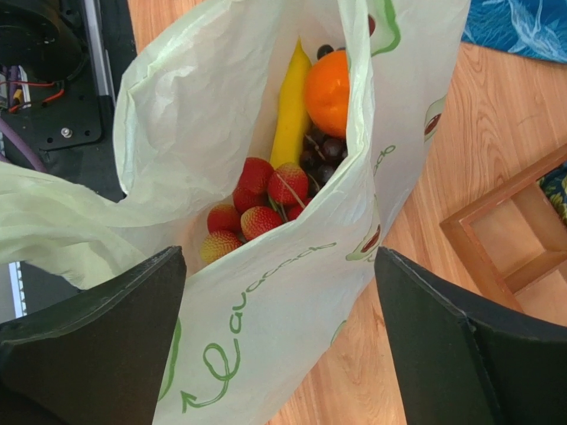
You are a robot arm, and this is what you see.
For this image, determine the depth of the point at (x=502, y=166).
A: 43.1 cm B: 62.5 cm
A
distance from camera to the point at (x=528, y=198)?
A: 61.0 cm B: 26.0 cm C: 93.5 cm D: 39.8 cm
D
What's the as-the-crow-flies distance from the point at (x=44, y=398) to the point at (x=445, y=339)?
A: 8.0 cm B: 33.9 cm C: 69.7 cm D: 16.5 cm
A
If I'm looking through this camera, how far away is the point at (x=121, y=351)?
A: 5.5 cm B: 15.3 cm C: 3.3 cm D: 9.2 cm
D
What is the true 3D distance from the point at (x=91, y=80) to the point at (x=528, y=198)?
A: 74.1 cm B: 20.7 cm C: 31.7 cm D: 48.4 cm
D
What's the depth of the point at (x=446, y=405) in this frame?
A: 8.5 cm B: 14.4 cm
A
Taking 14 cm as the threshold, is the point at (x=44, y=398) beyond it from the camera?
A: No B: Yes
A
